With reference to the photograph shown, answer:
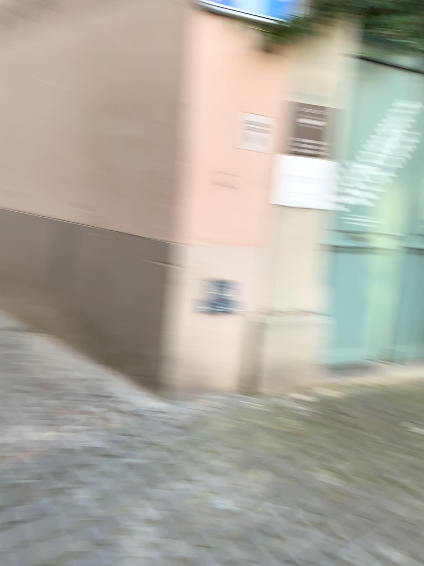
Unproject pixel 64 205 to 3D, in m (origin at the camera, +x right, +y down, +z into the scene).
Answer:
(-0.89, -0.43, 2.83)

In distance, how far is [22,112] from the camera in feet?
9.91

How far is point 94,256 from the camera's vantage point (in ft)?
8.85

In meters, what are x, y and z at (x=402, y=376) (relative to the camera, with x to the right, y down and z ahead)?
(1.29, 0.67, 3.18)

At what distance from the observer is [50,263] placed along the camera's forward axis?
293 cm

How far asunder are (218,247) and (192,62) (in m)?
1.00

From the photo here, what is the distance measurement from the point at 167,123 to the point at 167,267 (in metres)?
0.77

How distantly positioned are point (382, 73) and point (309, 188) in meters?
0.97

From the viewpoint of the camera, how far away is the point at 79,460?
6.83 ft

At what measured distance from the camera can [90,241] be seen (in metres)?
2.71

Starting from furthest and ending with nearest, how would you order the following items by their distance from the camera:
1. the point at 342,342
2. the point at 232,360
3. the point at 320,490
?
the point at 342,342
the point at 232,360
the point at 320,490

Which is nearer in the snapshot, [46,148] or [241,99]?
[241,99]

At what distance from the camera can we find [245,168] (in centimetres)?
262

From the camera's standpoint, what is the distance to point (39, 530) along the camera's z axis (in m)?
1.67

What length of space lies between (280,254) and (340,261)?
48 cm

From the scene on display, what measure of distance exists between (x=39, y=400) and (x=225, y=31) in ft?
7.22

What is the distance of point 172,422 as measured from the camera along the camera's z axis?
2.45 meters

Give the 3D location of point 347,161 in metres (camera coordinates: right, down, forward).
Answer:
(0.86, -0.73, 2.97)

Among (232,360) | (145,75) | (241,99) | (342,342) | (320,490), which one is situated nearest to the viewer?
(320,490)

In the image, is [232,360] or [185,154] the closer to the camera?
[185,154]

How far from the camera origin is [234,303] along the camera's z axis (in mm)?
2760

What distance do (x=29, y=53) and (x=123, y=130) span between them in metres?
1.02
